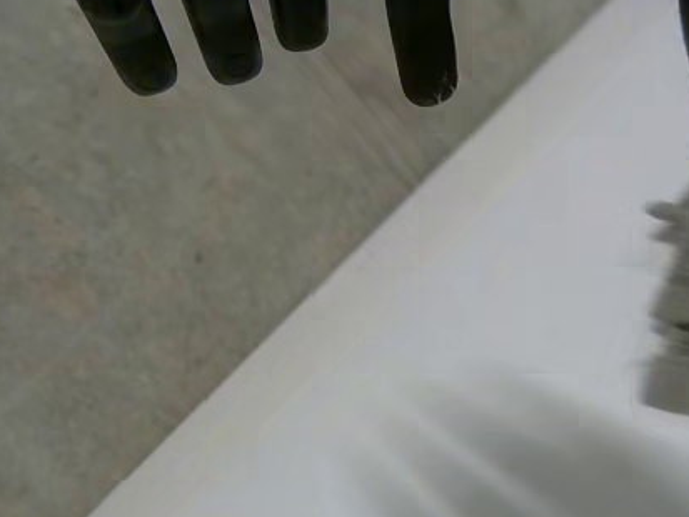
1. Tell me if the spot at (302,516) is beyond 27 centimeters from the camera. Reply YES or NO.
YES.
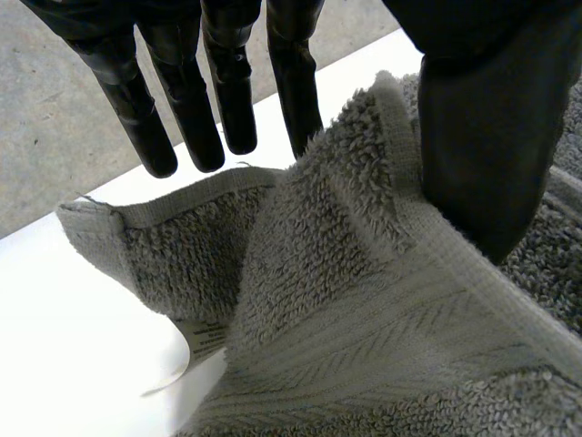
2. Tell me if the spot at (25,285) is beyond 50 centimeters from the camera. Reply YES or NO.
NO.
